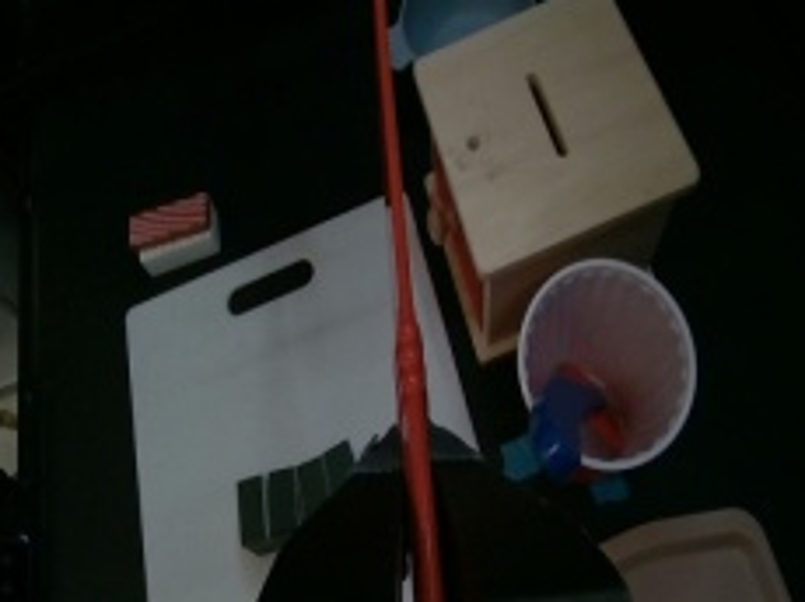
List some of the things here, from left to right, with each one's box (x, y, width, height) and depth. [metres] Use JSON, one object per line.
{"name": "red and white block", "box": [130, 192, 90, 84], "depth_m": 0.503}
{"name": "white plastic cup", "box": [518, 259, 178, 213], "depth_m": 0.367}
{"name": "blue plastic object", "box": [532, 374, 74, 106], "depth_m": 0.316}

